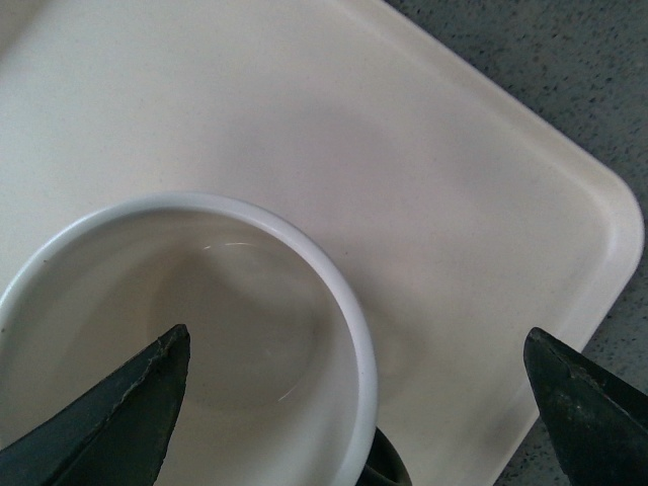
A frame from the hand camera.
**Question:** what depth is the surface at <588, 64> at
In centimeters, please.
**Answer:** 20.0 cm

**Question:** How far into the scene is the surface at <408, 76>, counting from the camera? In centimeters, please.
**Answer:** 19.2 cm

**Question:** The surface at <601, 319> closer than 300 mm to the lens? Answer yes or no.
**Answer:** yes

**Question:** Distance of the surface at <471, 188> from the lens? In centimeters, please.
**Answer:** 19.2 cm

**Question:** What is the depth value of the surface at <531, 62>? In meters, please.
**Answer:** 0.198 m

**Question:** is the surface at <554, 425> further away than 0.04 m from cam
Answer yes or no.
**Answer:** yes

